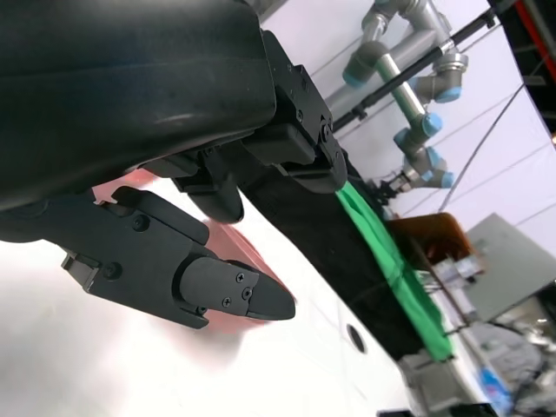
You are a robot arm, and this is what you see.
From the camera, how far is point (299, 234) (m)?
about 0.942 metres
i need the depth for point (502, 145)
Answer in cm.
about 199.7 centimetres
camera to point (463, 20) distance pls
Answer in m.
about 1.720 metres
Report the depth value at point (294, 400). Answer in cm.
about 39.0 centimetres
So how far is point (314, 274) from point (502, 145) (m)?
about 1.847 metres
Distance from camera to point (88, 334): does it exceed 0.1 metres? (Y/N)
Y
